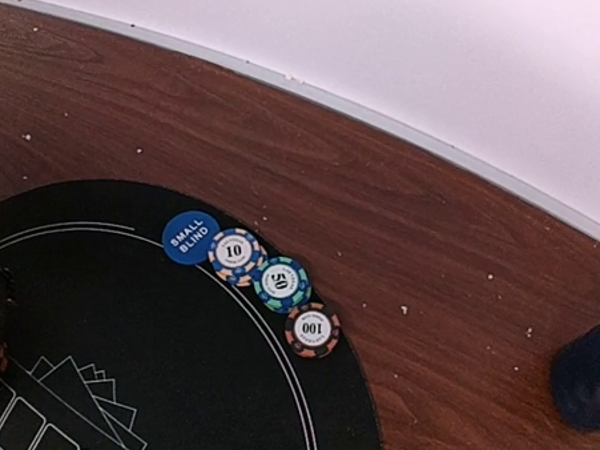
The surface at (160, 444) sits 11.1in from the camera.
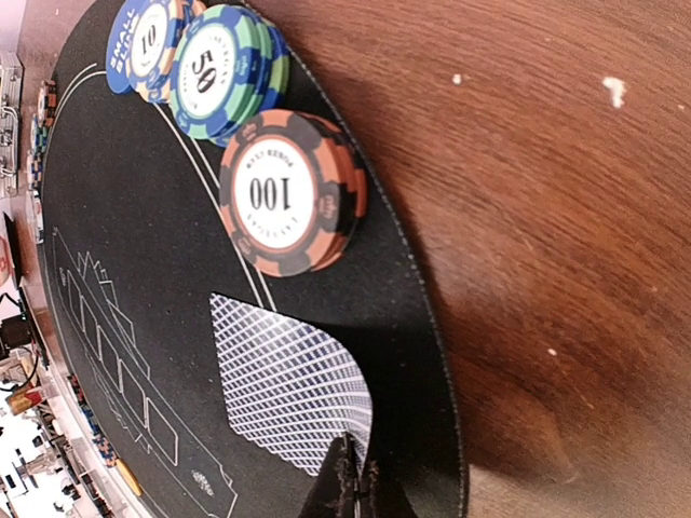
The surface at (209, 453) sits 6.2in from the camera.
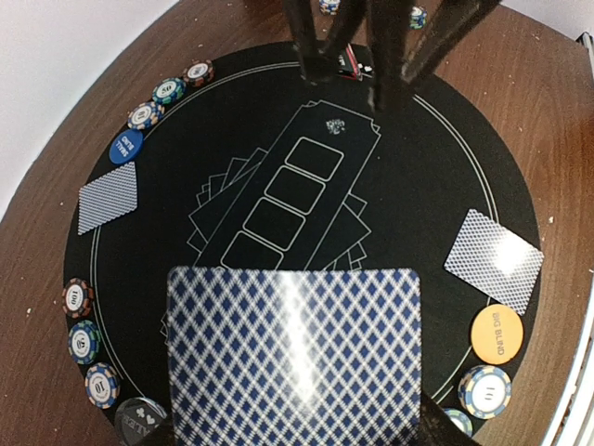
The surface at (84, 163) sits 12.7in from the camera.
